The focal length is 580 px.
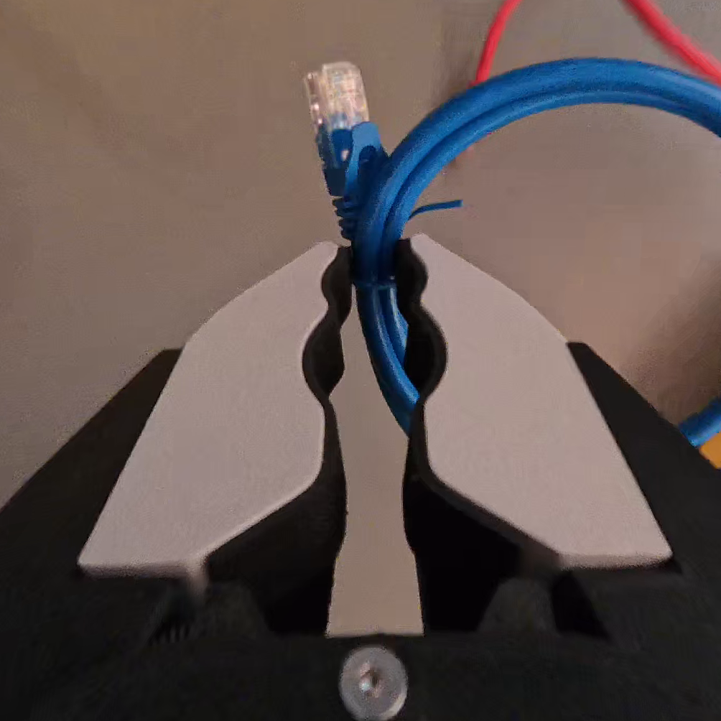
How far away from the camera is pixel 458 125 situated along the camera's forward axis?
0.121 meters

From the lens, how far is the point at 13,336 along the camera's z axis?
227 millimetres

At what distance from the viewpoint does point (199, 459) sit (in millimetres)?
79

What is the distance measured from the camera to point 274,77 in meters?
0.259

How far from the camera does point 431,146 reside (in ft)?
0.401

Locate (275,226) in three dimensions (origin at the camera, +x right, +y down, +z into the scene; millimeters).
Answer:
(-37, -62, 251)

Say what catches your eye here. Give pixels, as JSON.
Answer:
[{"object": "coiled blue cord", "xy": [610, 91]}]

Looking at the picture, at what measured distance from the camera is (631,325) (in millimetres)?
281

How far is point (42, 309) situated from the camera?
0.229m

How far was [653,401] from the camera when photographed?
27.9cm

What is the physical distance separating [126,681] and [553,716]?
3.7 cm

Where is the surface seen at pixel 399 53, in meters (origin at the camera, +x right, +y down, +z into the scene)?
(0.020, -0.158, 0.273)
